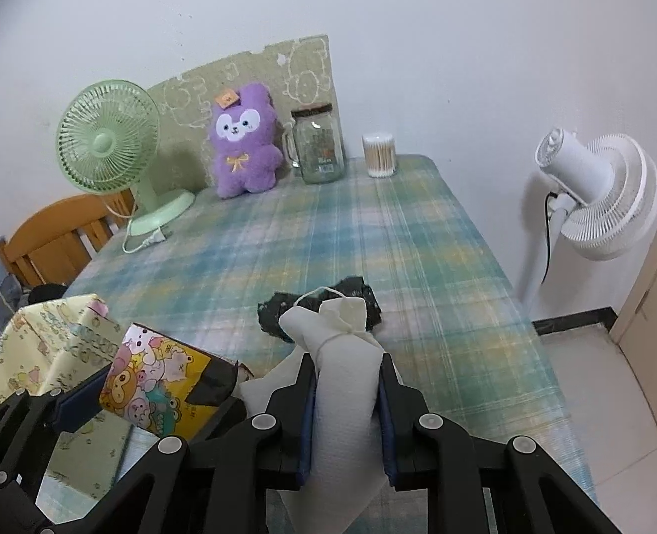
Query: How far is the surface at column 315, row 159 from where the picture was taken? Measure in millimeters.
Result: 509 mm
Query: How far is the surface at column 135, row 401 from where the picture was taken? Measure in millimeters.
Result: 112 mm
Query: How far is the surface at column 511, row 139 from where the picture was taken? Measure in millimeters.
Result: 552 mm
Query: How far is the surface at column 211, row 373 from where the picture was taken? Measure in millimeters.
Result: 125 mm
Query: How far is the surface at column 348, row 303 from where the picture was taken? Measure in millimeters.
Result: 130 mm
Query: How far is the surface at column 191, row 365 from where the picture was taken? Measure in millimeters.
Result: 126 mm
